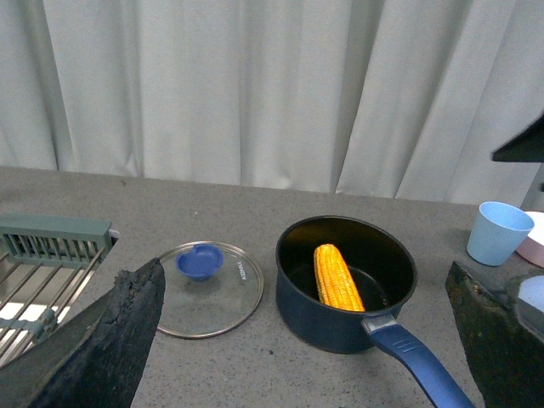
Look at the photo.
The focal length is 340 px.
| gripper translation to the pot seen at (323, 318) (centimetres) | right by 4.6, down by 21.9, forward by 18.0 |
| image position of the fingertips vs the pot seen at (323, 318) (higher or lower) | higher |
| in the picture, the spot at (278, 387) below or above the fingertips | below |
